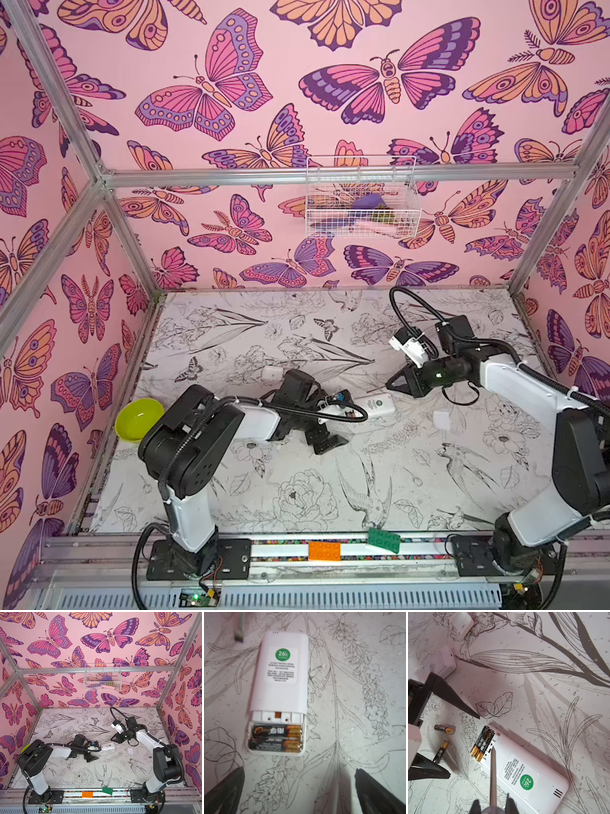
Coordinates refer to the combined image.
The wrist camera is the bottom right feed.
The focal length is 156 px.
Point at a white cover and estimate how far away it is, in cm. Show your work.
Position in the image: (464, 623)
Edge pixels: (453, 632), (468, 614)
Size in pixels = sqrt((468 - 453)**2 + (632 - 614)**2) = 23 px
Real size ~ 4.8 cm
Distance from the camera = focal length * real size / size in pixels = 156 * 4.8 / 23 = 32.6 cm
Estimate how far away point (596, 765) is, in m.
0.165
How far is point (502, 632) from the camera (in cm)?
26.3
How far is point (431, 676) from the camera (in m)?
0.191
